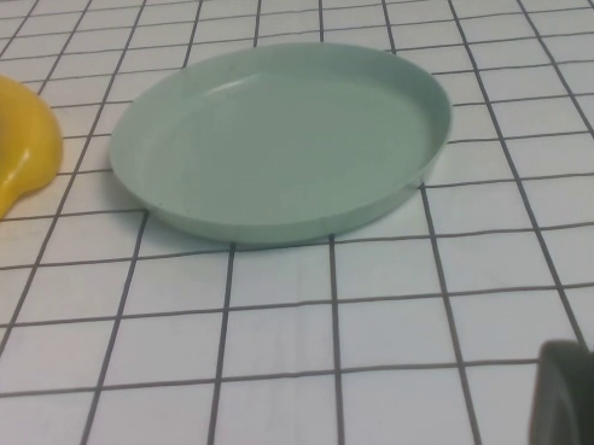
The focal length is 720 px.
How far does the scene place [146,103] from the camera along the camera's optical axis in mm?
434

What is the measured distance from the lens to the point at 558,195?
0.37 meters

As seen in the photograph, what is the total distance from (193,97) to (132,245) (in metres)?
0.13

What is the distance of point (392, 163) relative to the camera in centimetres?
39.0

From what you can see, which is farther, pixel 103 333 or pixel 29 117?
pixel 29 117

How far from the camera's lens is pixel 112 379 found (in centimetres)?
28.9

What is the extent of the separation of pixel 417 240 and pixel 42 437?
0.602 ft

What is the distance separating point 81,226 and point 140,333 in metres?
0.09

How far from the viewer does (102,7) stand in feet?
2.08

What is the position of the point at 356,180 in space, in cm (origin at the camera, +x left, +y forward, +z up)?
(-3.1, 38.1, 2.2)

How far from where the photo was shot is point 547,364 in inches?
4.21

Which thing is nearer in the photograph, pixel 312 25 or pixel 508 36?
pixel 508 36

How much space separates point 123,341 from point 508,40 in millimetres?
354

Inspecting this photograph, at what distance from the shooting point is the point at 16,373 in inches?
11.68

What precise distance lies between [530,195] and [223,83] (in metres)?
0.20

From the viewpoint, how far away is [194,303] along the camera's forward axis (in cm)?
32.0

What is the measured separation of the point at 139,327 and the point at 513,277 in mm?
165

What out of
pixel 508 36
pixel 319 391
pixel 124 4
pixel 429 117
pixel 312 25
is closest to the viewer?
pixel 319 391

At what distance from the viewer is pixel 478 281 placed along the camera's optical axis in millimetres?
320

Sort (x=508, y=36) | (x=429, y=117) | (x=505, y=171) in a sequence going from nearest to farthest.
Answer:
(x=505, y=171)
(x=429, y=117)
(x=508, y=36)

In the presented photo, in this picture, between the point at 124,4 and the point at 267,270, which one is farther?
the point at 124,4

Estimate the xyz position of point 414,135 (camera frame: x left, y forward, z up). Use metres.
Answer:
(-0.066, 0.409, 0.049)

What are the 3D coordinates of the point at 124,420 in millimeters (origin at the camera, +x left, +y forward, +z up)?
(65, 273, -75)
